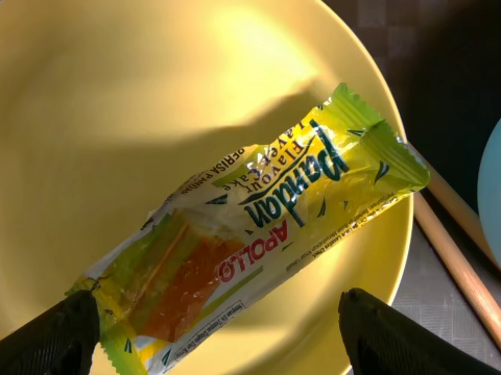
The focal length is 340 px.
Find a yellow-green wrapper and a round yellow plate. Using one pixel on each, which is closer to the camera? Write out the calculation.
Yellow-green wrapper: at (270, 206), depth ≈ 10.9 cm
Round yellow plate: at (99, 94), depth ≈ 14.4 cm
Compare the depths: 10.9 < 14.4
Closer: yellow-green wrapper
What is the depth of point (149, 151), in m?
0.145
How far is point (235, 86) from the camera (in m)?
0.140
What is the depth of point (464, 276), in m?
0.133
